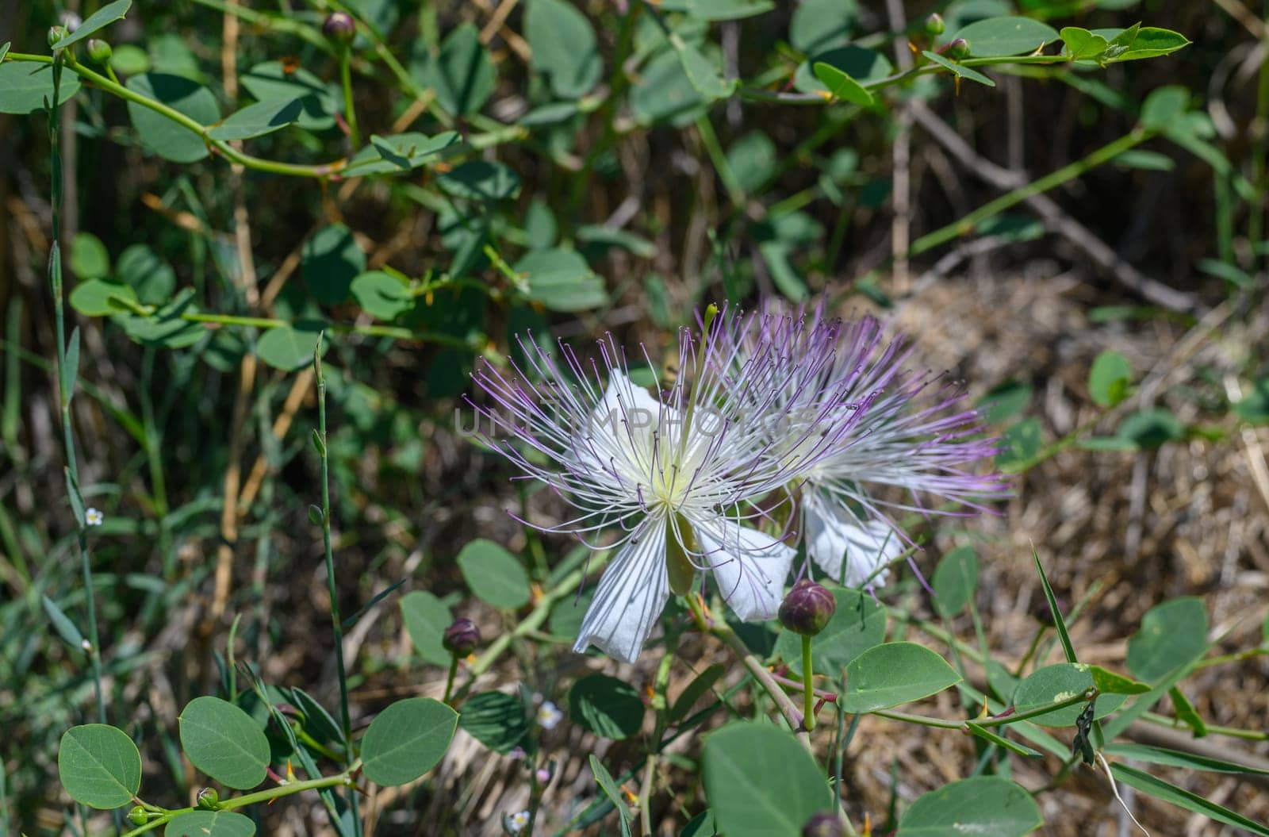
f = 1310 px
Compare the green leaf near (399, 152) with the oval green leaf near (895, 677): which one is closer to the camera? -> The oval green leaf.
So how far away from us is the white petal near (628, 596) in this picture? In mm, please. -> About 291 mm.
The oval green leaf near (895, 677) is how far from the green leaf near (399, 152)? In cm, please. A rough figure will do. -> About 17 cm.
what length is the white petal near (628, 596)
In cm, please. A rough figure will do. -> About 3 cm.
